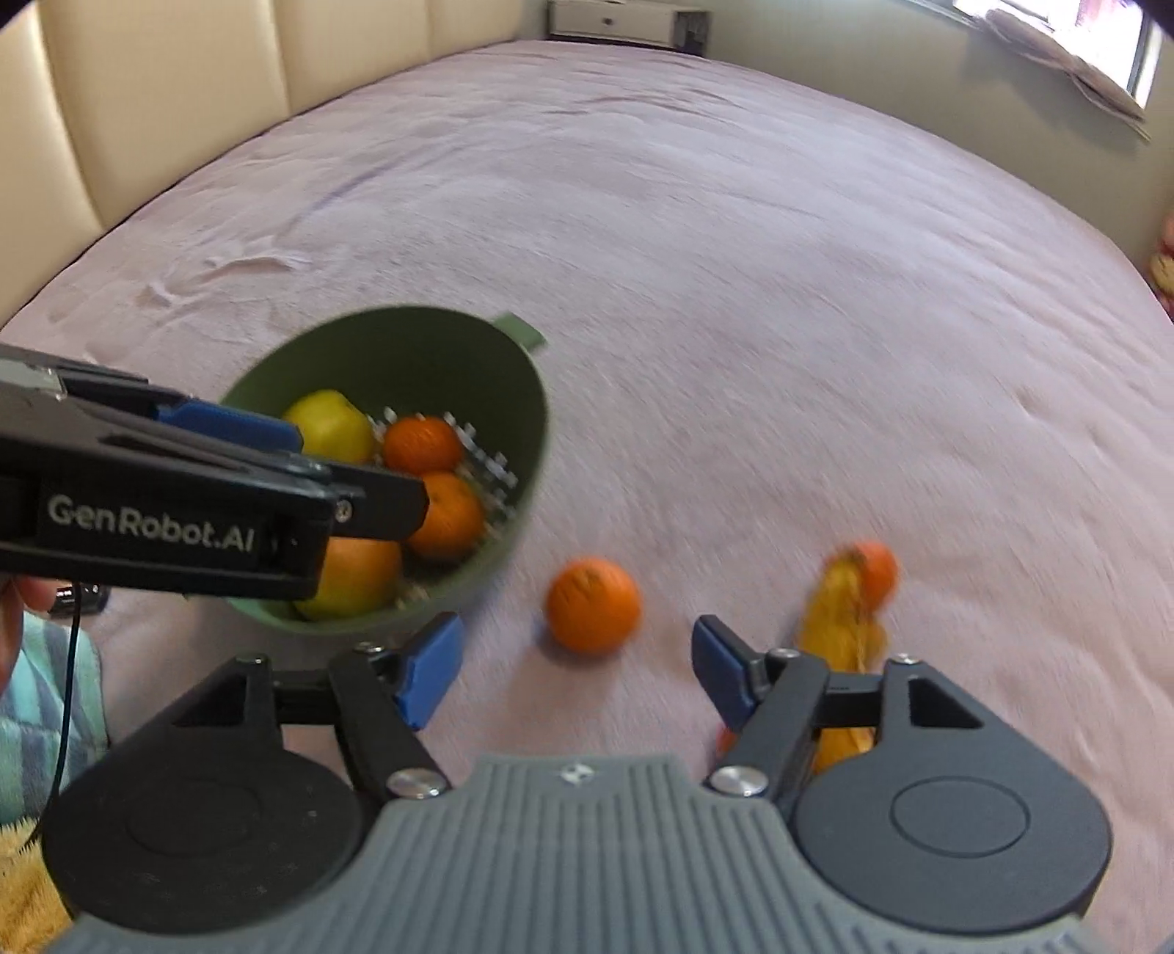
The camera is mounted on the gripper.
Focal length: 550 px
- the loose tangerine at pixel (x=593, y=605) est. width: 4.6 cm
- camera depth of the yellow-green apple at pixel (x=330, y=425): 27.9 cm
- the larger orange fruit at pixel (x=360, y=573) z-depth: 24.2 cm
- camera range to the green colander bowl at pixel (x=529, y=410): 27.6 cm
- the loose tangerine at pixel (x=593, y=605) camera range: 24.9 cm
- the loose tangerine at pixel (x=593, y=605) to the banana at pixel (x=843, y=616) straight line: 11.9 cm
